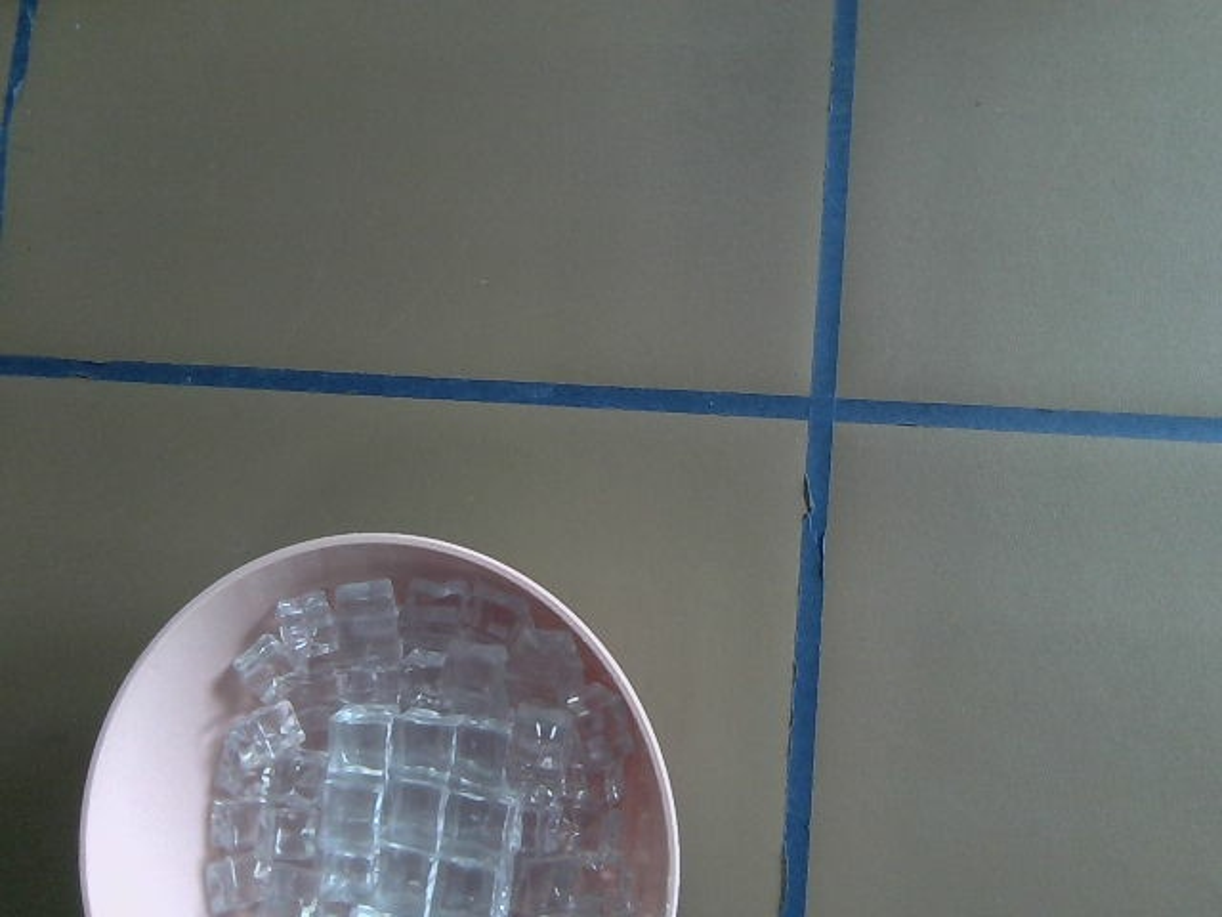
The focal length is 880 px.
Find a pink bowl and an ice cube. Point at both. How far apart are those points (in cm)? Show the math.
Pink bowl: at (172, 711), depth ≈ 32.5 cm
Ice cube: at (308, 621), depth ≈ 33.9 cm
Gap in the image plane ≈ 5.5 cm
Depth gap = 33.9 − 32.5 = 1.4 cm
Distance = √(gap in the image plane² + depth gap²) = √(5.5² + 1.4²) = 5.7 cm
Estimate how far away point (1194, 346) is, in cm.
35.9
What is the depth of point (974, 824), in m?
0.353
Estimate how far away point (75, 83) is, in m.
0.437
